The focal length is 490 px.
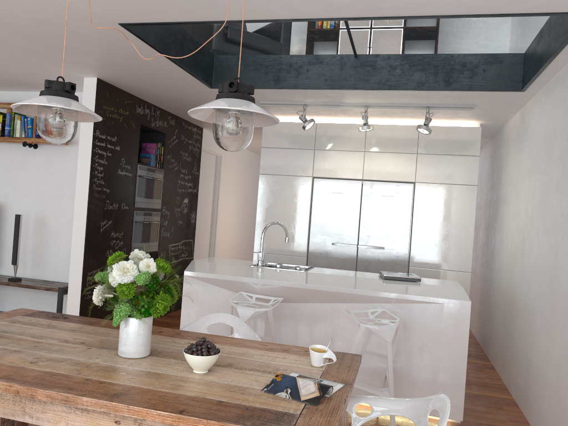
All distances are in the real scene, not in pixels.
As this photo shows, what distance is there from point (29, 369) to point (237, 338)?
0.96 metres

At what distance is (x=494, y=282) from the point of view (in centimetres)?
523

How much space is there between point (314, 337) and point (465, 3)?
2422 millimetres

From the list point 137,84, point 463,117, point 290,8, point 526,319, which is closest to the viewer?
point 290,8

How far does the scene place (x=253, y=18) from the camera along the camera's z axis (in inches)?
114

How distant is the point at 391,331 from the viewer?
317 centimetres

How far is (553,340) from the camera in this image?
314cm

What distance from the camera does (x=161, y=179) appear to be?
584 cm

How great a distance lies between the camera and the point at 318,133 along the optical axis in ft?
18.3

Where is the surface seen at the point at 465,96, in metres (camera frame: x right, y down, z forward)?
(1.57, -1.01, 4.25)

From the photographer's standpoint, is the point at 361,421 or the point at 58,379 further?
the point at 361,421

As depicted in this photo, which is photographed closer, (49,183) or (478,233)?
(49,183)

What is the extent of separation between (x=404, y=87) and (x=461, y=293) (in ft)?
5.80

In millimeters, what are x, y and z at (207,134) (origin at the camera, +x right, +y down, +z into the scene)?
(-1104, -1137, 7123)

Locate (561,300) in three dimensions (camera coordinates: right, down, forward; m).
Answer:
(1.71, 0.54, 3.04)

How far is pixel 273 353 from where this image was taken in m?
2.24

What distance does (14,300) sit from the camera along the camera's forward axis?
5348mm

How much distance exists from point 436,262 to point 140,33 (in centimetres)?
367

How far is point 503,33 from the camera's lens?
3.59 meters

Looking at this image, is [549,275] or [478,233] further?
[478,233]

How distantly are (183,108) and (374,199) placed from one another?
95.3 inches

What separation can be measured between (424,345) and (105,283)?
7.59ft

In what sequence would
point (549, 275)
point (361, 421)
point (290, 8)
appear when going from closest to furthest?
point (361, 421), point (290, 8), point (549, 275)
